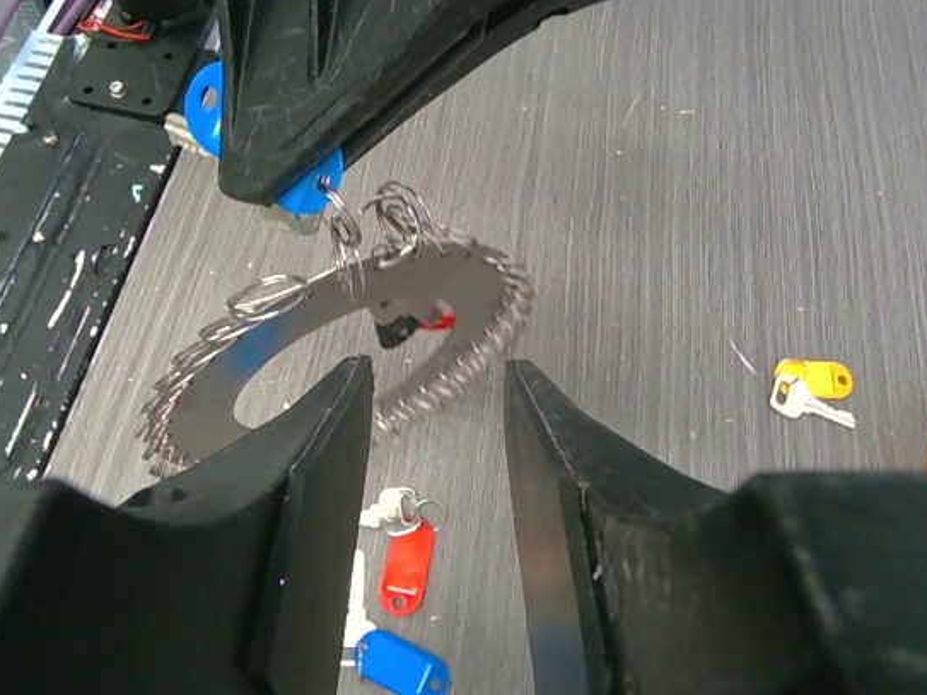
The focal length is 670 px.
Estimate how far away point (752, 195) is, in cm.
46.0
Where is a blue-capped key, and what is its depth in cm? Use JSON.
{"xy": [396, 665], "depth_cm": 32.1}
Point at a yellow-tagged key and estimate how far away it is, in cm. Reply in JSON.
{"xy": [828, 379], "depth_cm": 40.3}
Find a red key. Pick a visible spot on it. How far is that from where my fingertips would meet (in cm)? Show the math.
Where the fingertips would meet: pixel (436, 373), depth: about 14.9 cm
Red key: pixel (405, 576), depth: about 34.1 cm
Ahead = object depth - fingertip depth = 34.1 - 14.9 = 19.2 cm
Right of the fingertips: about -1.9 cm
Down from the fingertips: about 12.7 cm
Straight-line distance = sqrt(ahead^2 + right^2 + down^2) = sqrt(19.2^2 + (-1.9)^2 + 12.7^2) = 23.1 cm
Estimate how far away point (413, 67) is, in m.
0.14
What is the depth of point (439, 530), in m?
0.35
